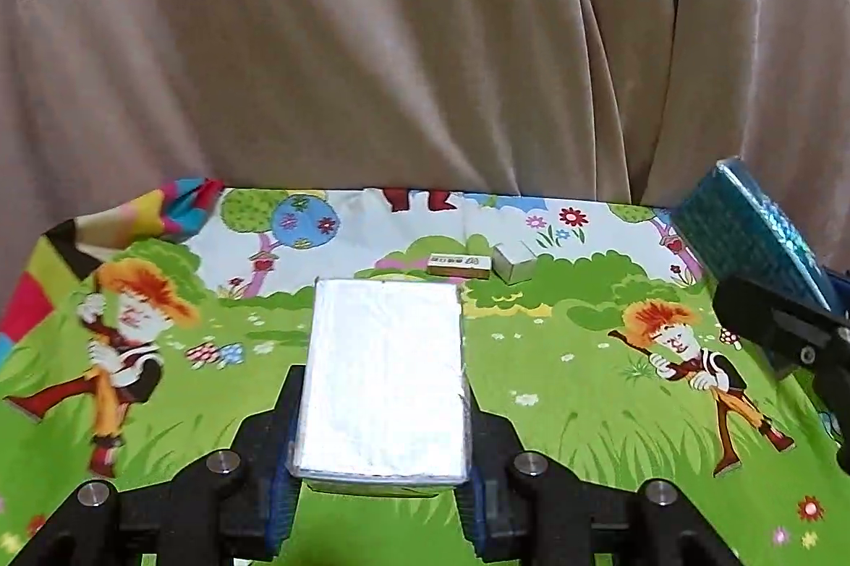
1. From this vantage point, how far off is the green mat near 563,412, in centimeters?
Roughly 34.5 cm.
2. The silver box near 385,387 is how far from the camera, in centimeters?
Roughly 9.0 cm.
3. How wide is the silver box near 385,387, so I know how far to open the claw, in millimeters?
Probably around 34 mm.
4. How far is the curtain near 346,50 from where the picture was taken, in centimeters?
49.9 cm.
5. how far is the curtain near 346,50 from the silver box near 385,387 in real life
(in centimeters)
The distance is about 49.7 cm.
